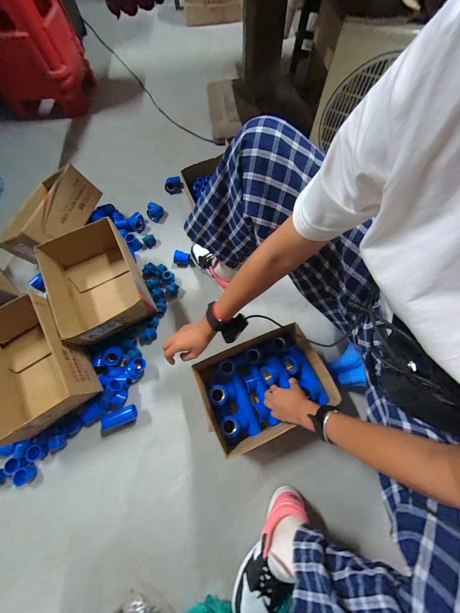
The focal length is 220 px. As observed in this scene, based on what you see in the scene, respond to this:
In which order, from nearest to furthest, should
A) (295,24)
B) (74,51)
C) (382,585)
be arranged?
(382,585)
(74,51)
(295,24)

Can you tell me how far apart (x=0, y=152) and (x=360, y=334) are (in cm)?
155.1

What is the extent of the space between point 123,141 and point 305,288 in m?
1.165

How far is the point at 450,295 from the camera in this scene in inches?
7.31

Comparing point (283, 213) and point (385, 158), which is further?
point (283, 213)

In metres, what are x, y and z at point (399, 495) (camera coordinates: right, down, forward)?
(0.234, 0.261, 0.308)

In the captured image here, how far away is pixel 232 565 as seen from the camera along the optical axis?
0.496m

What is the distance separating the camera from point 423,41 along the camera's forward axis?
14.7 cm

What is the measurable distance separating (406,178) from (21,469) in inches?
36.65

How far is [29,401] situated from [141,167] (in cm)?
109.7

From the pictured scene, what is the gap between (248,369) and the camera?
631mm

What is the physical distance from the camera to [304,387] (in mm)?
576

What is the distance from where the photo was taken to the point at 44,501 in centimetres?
56.3

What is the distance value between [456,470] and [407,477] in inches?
2.49

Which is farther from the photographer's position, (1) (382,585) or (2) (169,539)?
(2) (169,539)

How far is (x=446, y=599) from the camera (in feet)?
0.724

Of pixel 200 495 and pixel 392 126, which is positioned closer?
pixel 392 126

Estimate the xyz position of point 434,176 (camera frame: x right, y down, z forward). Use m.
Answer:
(0.147, -0.093, 0.161)

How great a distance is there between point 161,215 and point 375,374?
0.879m

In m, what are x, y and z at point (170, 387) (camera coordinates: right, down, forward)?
(-0.176, 0.240, 0.660)

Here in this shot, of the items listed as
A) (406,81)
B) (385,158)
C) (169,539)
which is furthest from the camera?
(169,539)

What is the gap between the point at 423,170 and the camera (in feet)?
0.530

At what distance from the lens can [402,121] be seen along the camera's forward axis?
0.160m
